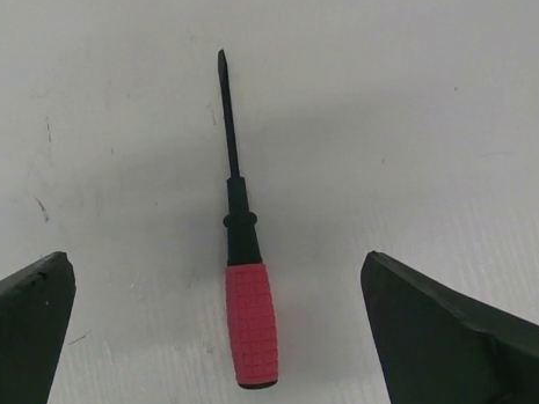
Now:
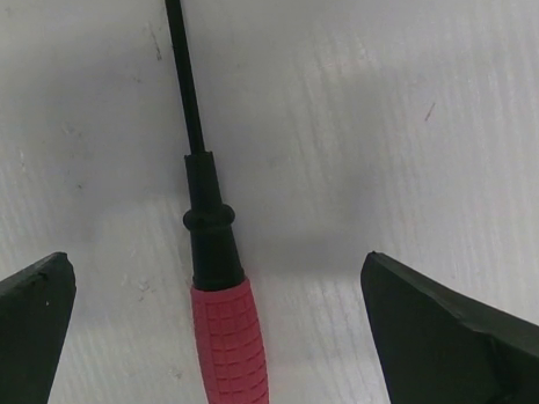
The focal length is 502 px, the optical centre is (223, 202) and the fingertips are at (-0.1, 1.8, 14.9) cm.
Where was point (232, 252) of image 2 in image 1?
[254, 243]
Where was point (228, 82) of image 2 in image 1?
[257, 137]
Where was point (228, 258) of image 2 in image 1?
[252, 244]
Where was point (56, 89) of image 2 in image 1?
[150, 140]
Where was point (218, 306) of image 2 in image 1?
[243, 275]
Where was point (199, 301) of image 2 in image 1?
[231, 272]
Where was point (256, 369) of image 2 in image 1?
[269, 326]
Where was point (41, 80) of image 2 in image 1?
[141, 135]
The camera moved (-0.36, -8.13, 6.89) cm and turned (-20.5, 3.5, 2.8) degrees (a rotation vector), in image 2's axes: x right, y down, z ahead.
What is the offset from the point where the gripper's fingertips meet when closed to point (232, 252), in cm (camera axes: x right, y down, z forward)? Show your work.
In image 1: (254, 243)
Lens distortion: small
With the camera's turn undone = (254, 243) rotated by (20.5, -3.5, -2.8) degrees = (221, 59)
Disparity in y = 59 - 252 = -193 px
Pixels from centre = 59 - 202 = -143 px
Depth = (focal length * move down - pixels from centre * move ahead) / disparity = (502 * (-8.13) - (-143) * 6.89) / (-193) = (-4081.26 - (-985.27)) / (-193) = -3095.99 / (-193) = 16.0 cm
Right of the camera = (x - centre x) * depth / focal length = (232 - 223) * 16.0 / 502 = 0.3 cm
Down from the camera = (y - centre y) * depth / focal length = (252 - 202) * 16.0 / 502 = 1.6 cm
Offset = (right, down, depth) - fingertips = (0.3, 1.6, 16.0) - (-0.1, 1.8, 14.9) = (0.4, -0.2, 1.1) cm
Between the fingers? maybe
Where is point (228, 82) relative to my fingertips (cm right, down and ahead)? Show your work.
In image 1: (257, 137)
Lens distortion: small
With the camera's turn undone = (257, 137) rotated by (20.5, -3.5, -2.8) degrees = (220, -64)
Disparity in y = -64 - 82 = -146 px
Pixels from centre = -64 - 202 = -266 px
Depth = (focal length * move down - pixels from centre * move ahead) / disparity = (502 * (-8.13) - (-266) * 6.89) / (-146) = (-4081.26 - (-1832.74)) / (-146) = -2248.52 / (-146) = 15.4 cm
Right of the camera = (x - centre x) * depth / focal length = (228 - 223) * 15.4 / 502 = 0.2 cm
Down from the camera = (y - centre y) * depth / focal length = (82 - 202) * 15.4 / 502 = -3.7 cm
Offset = (right, down, depth) - fingertips = (0.2, -3.7, 15.4) - (-0.1, 1.8, 14.9) = (0.3, -5.5, 0.5) cm
Between the fingers? no
